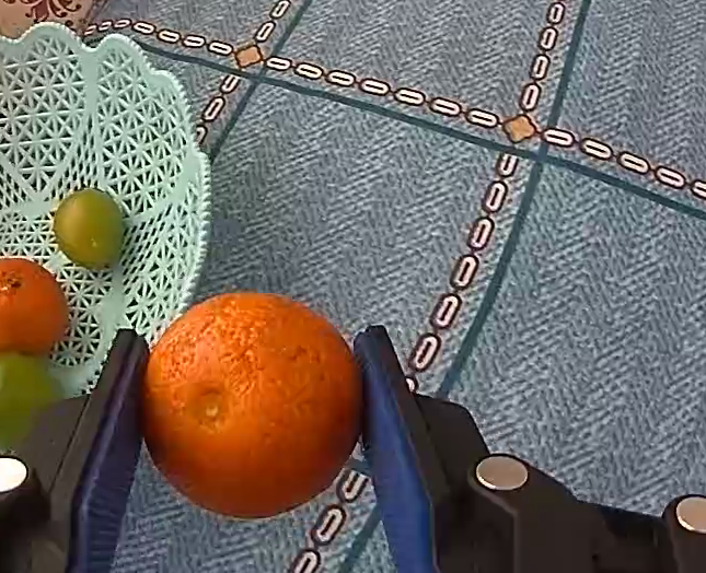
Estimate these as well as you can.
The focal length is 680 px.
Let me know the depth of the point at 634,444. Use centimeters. 20.2 centimeters
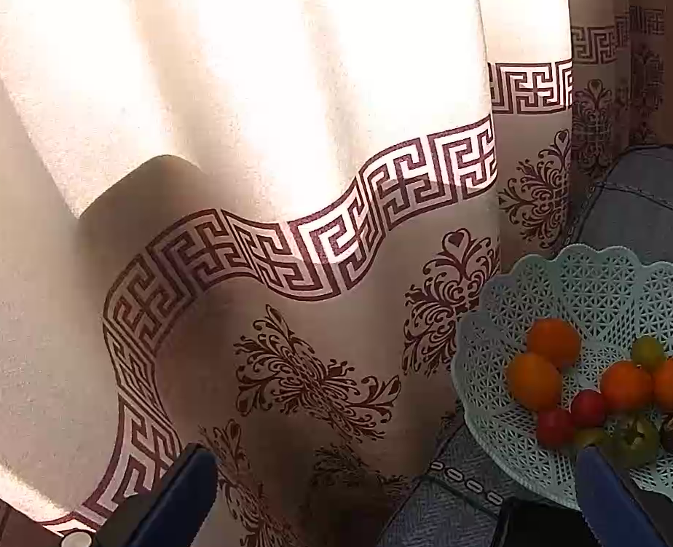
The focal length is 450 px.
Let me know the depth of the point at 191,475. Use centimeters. 9.4 centimeters
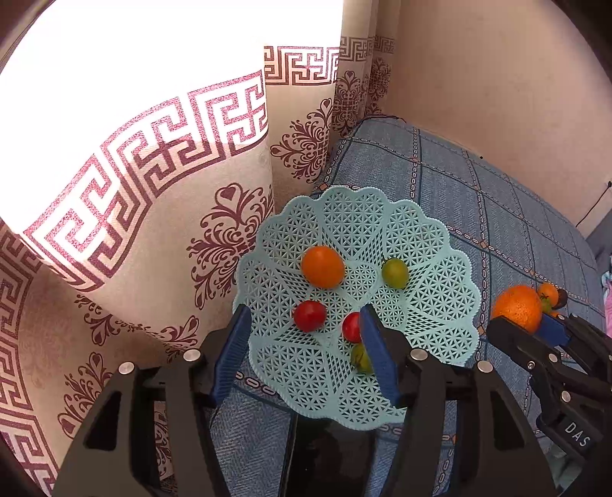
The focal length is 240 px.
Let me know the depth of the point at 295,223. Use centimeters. 22.4 centimeters
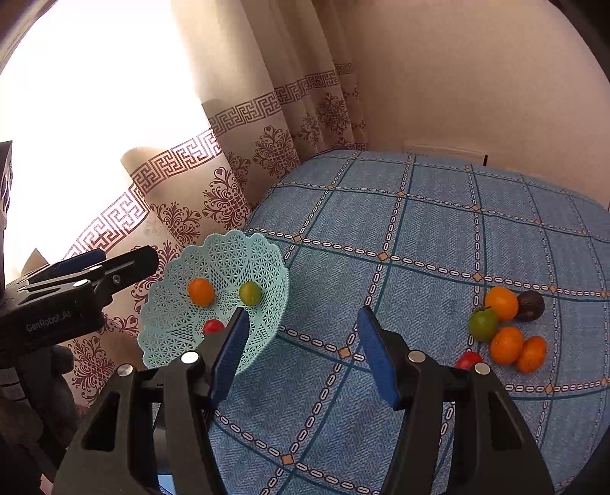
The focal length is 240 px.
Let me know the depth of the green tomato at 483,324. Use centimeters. 16.9 centimeters
